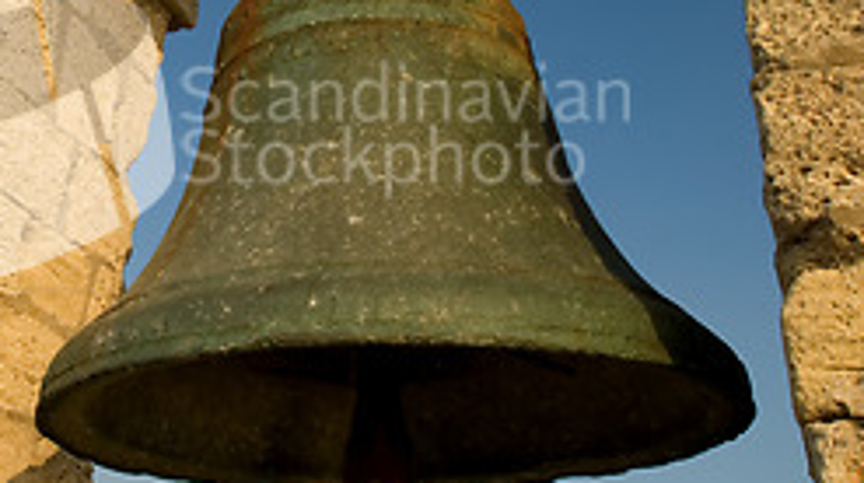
(1) closer to camera: the bell mouth or the bell clapper? Use a full sentence.
Solution: Between the bell mouth and the bell clapper, the one that comes first in depth is the bell clapper.
(2) Of the point at (260,393) and the point at (858,372), which is a longer way from the camera? Use a full sentence.
Solution: Out of the point at (260,393) and the point at (858,372), the one further from the camera is the point at (260,393).
(3) From the camera, how far is the point at (36,148)? Use a full sentence.
Solution: The z-distance from the camera to the point at (36,148) is 5.49 m.
